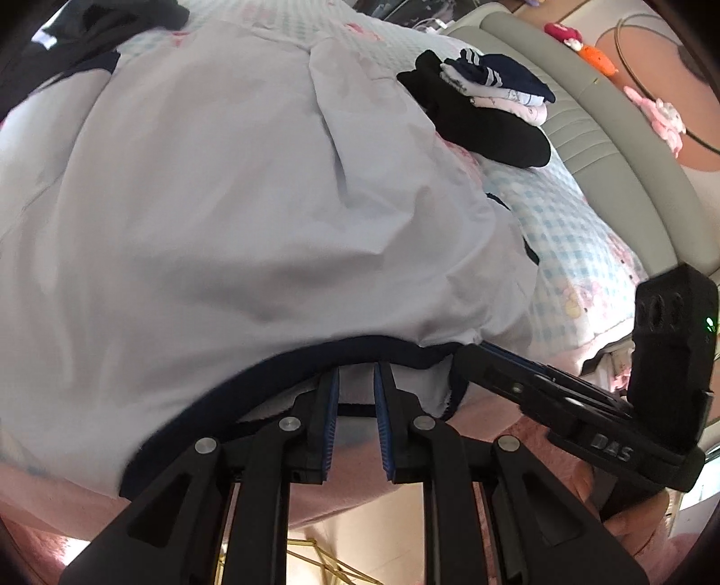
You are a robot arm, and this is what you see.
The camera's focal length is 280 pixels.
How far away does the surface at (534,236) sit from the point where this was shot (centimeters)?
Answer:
Close to 33.0 centimeters.
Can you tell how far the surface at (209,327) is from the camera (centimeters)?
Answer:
Its depth is about 9.3 centimeters.
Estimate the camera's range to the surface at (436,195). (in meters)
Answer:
Close to 0.168 meters.
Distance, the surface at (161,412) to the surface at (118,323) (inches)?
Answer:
I get 1.4 inches.
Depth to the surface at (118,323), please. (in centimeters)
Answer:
The surface at (118,323) sits about 7.3 centimeters away.
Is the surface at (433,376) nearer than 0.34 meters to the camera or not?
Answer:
yes
